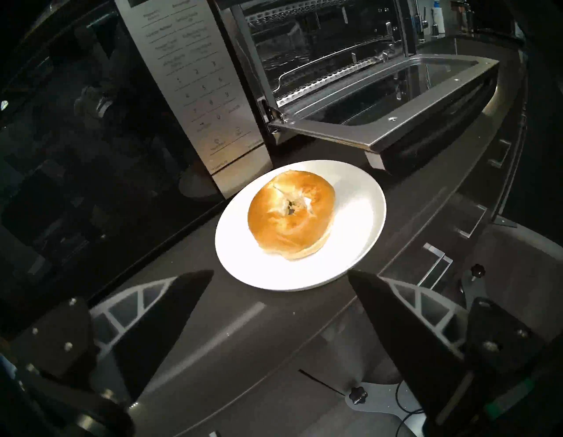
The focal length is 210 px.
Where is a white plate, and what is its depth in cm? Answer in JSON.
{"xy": [360, 207], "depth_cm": 22.0}
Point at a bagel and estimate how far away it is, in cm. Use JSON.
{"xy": [292, 210], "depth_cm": 20.4}
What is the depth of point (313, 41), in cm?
29.6
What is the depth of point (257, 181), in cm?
29.3
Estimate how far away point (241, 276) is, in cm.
19.4
